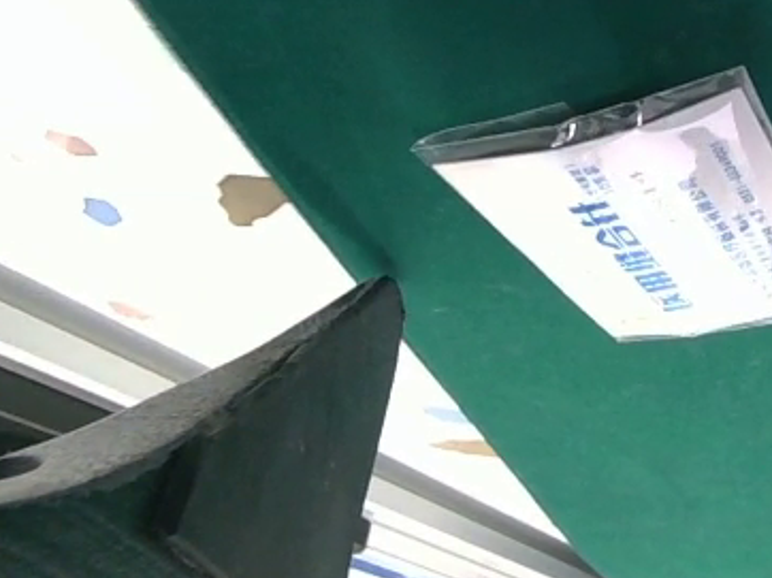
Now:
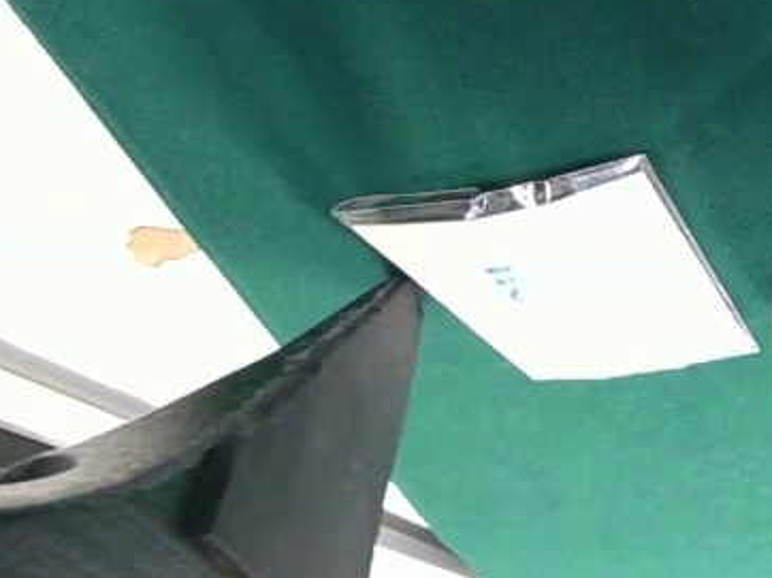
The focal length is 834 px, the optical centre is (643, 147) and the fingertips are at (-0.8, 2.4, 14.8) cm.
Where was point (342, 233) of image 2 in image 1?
[421, 166]
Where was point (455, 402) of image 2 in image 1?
[567, 376]
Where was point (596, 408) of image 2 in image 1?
[718, 378]
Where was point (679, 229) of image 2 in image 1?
out of view
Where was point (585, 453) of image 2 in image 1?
[715, 438]
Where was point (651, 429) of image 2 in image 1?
out of view
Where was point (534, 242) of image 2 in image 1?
[622, 174]
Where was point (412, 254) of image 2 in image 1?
[491, 195]
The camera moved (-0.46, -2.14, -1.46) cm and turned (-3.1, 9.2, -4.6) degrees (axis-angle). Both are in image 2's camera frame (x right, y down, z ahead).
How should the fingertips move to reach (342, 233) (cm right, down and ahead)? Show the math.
In image 1: (421, 166)
Lens distortion: small
Corrected for the turn = (421, 166) rotated by (3.1, -9.2, 4.6) degrees = (271, 96)
Disparity in y = 96 - 233 = -137 px
Pixels from centre = 96 - 147 = -51 px
Depth = (focal length × move down - pixels from centre × move ahead) / disparity = (834 × (-2.14) - (-51) × (-1.46)) / (-137) = (-1784.76 - 74.46) / (-137) = -1859.22 / (-137) = 13.6 cm
Right of the camera = (x - centre x) × depth / focal length = (342 - 643) × 13.6 / 834 = -4.9 cm
Down from the camera = (y - centre y) × depth / focal length = (233 - 147) × 13.6 / 834 = 1.4 cm
From the fingertips = (right, down, depth) - fingertips = (-4.9, 1.4, 13.6) - (-0.8, 2.4, 14.8) = (-4.1, -1.0, -1.2) cm
Would closing now pinch that exact spot? maybe
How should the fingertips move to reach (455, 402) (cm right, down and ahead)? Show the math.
In image 1: (567, 376)
Lens distortion: small
Corrected for the turn = (567, 376) rotated by (3.1, -9.2, 4.6) degrees = (414, 322)
Disparity in y = 322 - 402 = -80 px
Pixels from centre = 322 - 147 = 175 px
Depth = (focal length × move down - pixels from centre × move ahead) / disparity = (834 × (-2.14) - 175 × (-1.46)) / (-80) = (-1784.76 - (-255.5)) / (-80) = -1529.26 / (-80) = 19.1 cm
Right of the camera = (x - centre x) × depth / focal length = (455 - 643) × 19.1 / 834 = -4.3 cm
Down from the camera = (y - centre y) × depth / focal length = (402 - 147) × 19.1 / 834 = 5.8 cm
From the fingertips = (right, down, depth) - fingertips = (-4.3, 5.8, 19.1) - (-0.8, 2.4, 14.8) = (-3.5, 3.4, 4.3) cm
Would closing now pinch that exact spot? no
